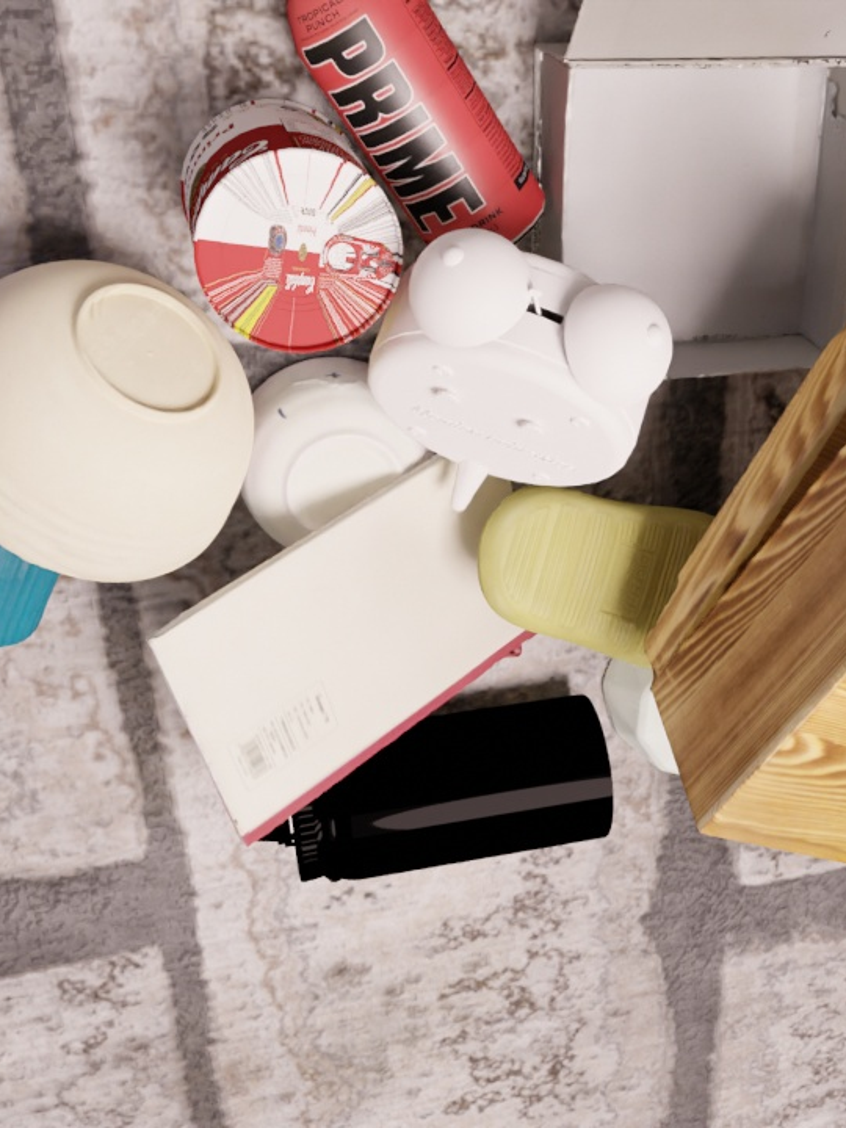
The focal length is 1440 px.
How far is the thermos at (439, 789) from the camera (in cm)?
82.7
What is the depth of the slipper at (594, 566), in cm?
78.9
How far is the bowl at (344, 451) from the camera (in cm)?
74.0
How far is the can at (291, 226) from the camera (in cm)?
64.4
